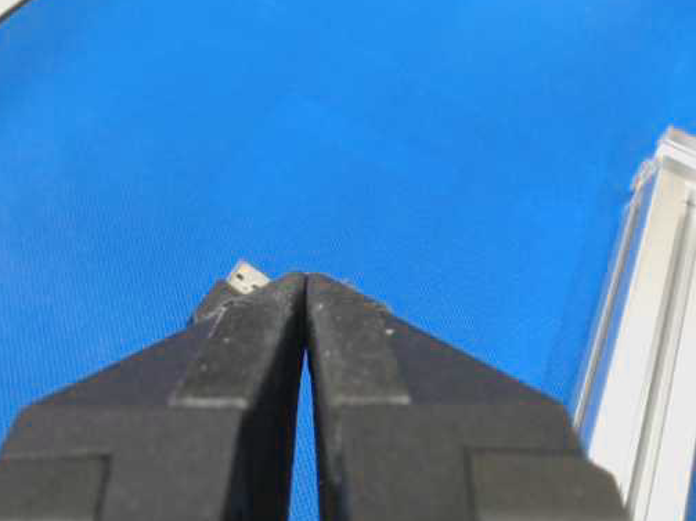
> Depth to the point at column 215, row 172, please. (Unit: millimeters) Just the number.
300
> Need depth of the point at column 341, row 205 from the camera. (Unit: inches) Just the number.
11.9
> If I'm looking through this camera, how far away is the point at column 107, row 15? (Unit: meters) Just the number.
0.338
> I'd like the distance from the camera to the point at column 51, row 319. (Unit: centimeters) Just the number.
24.9
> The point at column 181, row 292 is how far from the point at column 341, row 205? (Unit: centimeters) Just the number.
6.6
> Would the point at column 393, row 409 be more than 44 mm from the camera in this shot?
Yes.
